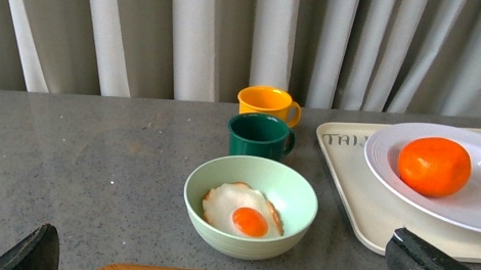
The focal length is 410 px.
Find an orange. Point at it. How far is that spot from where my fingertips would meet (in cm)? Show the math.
Where the fingertips would meet: at (218, 239), depth ≈ 10.2 cm
Orange: at (434, 165), depth ≈ 45.2 cm
Forward = object depth − fingertip depth = 45.2 − 10.2 = 35.0 cm
Right of the fingertips ≈ 27.2 cm
Down from the fingertips ≈ -0.8 cm
Distance = √(forward² + right² + down²) = √(35.0² + 27.2² + (-0.8)²) = 44.3 cm
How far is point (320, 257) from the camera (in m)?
0.40
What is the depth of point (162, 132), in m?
0.61
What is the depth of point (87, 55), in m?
0.71
